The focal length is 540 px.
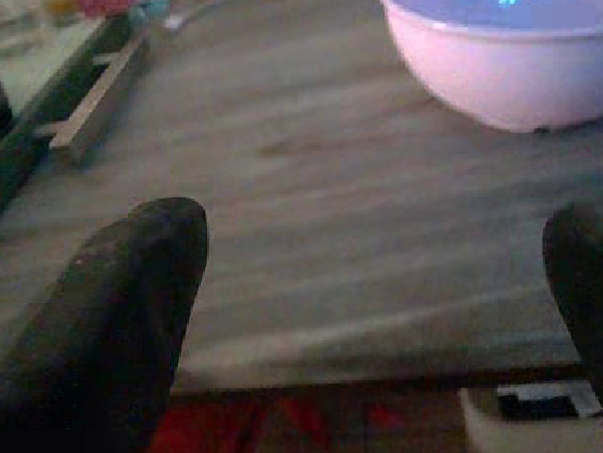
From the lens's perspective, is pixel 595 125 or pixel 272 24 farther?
pixel 272 24

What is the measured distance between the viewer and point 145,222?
0.085 m

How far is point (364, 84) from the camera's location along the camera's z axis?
0.902ft

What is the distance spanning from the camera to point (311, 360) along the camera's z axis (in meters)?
0.165

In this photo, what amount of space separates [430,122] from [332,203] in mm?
65

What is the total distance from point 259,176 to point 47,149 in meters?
0.120

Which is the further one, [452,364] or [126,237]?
[452,364]

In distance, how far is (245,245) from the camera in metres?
0.205

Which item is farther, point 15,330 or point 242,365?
point 242,365

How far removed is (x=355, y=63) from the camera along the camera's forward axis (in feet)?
0.967

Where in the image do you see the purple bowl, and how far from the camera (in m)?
(558, 17), 0.248 m

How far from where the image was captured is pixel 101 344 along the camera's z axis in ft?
0.209

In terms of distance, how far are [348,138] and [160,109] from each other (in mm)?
114

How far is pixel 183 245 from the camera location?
0.091 meters

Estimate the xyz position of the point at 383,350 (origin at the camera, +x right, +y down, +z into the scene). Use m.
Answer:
(0.025, 0.037, 0.162)

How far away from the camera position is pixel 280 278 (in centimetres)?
19.0

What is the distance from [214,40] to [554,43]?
24.7 cm

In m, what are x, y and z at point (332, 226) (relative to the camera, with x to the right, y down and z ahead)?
(0.012, 0.000, 0.203)
